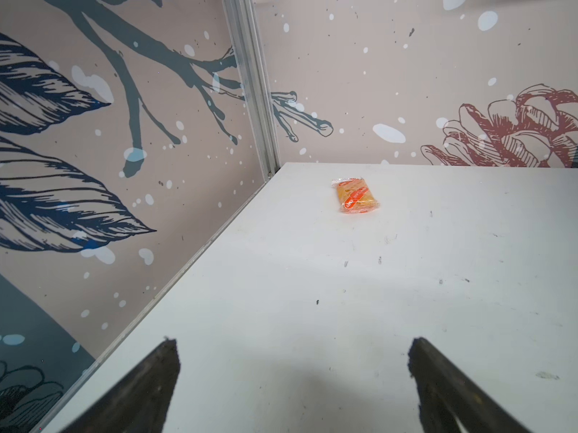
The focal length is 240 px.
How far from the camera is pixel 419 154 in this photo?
47.8cm

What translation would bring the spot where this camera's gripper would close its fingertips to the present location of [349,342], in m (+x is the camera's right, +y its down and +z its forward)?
(0.054, 0.057, 0.125)

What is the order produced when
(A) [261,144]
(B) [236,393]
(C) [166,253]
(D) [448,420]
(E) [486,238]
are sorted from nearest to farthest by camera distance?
(D) [448,420], (B) [236,393], (E) [486,238], (C) [166,253], (A) [261,144]

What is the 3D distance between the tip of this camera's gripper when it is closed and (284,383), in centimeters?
13.5

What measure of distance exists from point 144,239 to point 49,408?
0.18 m

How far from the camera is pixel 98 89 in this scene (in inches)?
10.77

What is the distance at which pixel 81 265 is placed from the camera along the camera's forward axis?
26.8 cm

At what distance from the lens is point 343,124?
505mm

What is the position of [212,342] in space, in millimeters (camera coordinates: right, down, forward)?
(-75, 117, 244)

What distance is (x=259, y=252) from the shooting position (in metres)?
0.34

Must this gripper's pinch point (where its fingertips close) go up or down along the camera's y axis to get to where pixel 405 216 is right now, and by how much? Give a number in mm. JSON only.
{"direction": "up", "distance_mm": 49}

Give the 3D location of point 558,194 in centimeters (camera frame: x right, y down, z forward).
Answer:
(36.6, -2.9, 32.9)

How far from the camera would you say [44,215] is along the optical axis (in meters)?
0.24

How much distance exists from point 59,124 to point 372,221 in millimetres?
379

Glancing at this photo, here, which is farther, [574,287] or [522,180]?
[522,180]

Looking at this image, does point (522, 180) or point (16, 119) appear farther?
point (522, 180)

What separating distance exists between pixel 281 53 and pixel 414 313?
48.7 cm

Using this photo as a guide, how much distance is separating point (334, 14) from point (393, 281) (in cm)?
42.9

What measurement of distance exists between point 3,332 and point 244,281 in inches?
8.47

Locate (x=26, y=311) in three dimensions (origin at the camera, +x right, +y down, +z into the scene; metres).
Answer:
(-0.244, 0.083, 0.227)

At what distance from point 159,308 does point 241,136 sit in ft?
1.14

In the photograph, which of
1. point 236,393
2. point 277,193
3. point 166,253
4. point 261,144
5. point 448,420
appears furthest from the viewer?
point 261,144

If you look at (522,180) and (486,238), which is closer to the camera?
(486,238)

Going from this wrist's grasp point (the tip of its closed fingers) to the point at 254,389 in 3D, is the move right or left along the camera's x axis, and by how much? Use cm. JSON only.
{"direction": "left", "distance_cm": 2.9}

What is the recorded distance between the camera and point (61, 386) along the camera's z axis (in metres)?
0.25

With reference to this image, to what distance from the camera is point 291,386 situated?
0.20m

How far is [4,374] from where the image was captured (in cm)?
21.7
